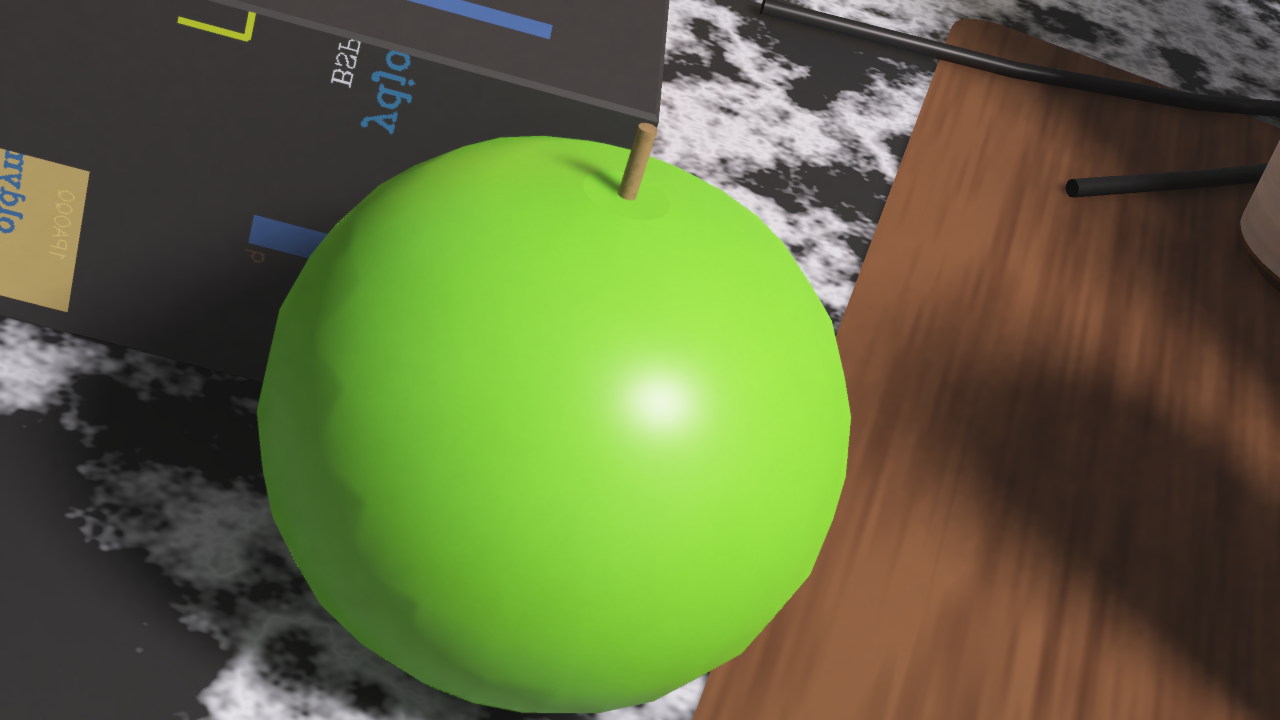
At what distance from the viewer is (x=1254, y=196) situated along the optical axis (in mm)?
494

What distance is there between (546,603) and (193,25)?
0.360 ft

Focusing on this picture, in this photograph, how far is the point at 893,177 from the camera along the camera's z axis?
1.582ft

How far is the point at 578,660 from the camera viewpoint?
277 mm

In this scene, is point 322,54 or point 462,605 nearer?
point 462,605

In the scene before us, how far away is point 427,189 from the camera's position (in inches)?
11.22

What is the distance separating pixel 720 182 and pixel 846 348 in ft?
0.194

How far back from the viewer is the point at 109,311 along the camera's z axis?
13.82 inches

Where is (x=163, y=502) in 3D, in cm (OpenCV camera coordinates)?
(-7.1, 2.1, 32.7)

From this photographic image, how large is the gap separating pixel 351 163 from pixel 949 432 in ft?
0.423

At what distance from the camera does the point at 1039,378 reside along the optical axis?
0.427 meters

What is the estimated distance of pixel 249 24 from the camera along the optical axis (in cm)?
32.2

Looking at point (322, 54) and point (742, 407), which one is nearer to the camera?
point (742, 407)

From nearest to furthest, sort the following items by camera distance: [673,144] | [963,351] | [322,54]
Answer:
[322,54] → [963,351] → [673,144]

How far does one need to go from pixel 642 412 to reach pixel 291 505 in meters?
0.050

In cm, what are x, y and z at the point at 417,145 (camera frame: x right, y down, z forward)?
(-3.4, -3.3, 33.2)

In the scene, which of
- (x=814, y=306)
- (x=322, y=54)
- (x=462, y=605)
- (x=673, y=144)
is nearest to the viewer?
(x=462, y=605)

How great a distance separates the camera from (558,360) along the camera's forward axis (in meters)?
0.266

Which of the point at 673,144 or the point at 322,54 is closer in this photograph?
the point at 322,54

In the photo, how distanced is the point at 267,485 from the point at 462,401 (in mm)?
43

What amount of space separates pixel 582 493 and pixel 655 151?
0.206 meters

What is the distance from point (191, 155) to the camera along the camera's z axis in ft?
1.098

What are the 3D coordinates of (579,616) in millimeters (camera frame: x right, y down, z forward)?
(-8, 32, 272)
